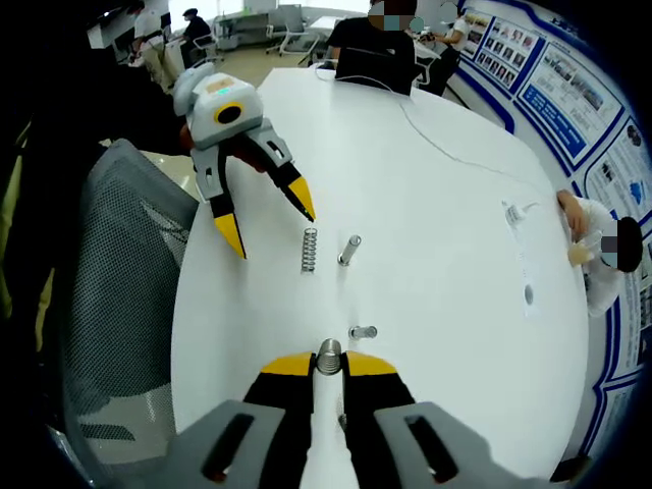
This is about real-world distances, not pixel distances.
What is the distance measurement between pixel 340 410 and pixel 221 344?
0.506 feet

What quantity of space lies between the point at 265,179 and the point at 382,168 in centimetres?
19.1

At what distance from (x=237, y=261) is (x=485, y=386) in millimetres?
402

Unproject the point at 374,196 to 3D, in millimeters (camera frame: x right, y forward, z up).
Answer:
(67, 309, 84)

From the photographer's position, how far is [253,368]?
20.3 centimetres

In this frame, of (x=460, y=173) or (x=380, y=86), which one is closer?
(x=460, y=173)

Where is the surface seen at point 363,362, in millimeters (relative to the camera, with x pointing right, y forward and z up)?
(16, 91, -52)

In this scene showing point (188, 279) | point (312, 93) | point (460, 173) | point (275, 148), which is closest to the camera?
point (275, 148)

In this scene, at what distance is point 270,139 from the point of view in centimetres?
20.5

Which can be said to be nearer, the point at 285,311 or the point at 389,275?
the point at 285,311

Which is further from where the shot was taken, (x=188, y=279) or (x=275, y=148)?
(x=188, y=279)

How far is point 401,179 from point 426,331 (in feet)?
0.79

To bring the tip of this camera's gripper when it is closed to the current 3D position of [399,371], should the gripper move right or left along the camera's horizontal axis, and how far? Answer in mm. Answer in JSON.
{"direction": "right", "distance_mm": 80}

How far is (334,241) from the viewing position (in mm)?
273

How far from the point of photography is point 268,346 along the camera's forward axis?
21.5 cm

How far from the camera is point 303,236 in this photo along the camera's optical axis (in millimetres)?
270

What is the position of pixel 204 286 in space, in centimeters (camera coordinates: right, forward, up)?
(-15.3, 22.9, -4.3)

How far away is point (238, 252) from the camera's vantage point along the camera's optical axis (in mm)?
199

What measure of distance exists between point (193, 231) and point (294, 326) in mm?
189

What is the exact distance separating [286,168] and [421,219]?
0.691ft

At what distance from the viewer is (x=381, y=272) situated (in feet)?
0.87

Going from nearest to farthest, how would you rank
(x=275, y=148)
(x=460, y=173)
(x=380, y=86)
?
(x=275, y=148), (x=460, y=173), (x=380, y=86)

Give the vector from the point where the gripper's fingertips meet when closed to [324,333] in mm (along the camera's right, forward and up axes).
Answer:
(-9, 103, -29)

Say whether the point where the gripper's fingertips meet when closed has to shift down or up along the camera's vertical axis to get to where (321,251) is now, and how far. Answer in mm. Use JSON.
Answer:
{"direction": "up", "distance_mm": 63}

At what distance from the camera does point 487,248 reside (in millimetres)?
305

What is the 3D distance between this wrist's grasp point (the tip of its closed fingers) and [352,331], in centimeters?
10.7

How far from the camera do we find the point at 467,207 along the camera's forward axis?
1.092 feet
